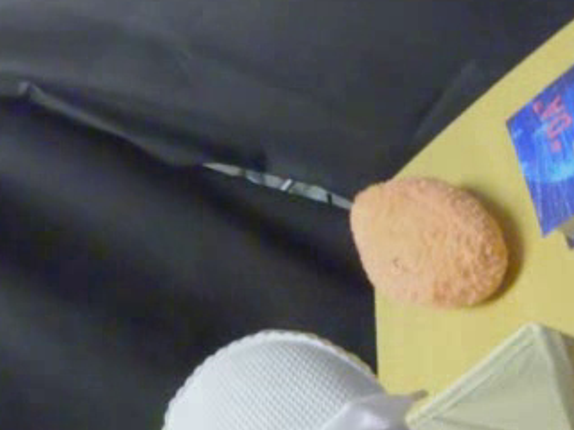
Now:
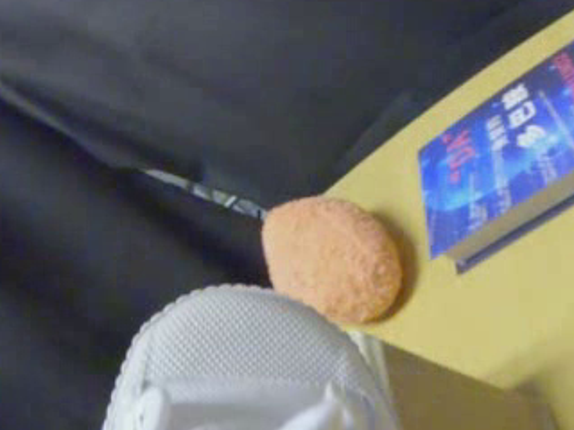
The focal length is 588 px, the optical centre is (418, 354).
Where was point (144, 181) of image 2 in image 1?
[210, 177]
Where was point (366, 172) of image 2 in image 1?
[446, 147]
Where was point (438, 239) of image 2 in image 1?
[548, 213]
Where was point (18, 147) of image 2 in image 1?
[71, 156]
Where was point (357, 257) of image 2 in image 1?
[461, 237]
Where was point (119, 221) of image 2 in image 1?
[190, 221]
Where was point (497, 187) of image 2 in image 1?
out of view
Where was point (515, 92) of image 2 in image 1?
out of view
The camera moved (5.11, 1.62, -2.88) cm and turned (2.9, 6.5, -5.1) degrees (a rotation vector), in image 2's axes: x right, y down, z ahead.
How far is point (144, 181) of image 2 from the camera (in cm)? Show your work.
In image 1: (210, 177)
Lens distortion: too large to triangulate
Depth ≈ 83.2 cm
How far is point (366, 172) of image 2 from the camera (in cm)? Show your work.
In image 1: (446, 147)
Lens distortion: too large to triangulate
Depth ≈ 73.8 cm
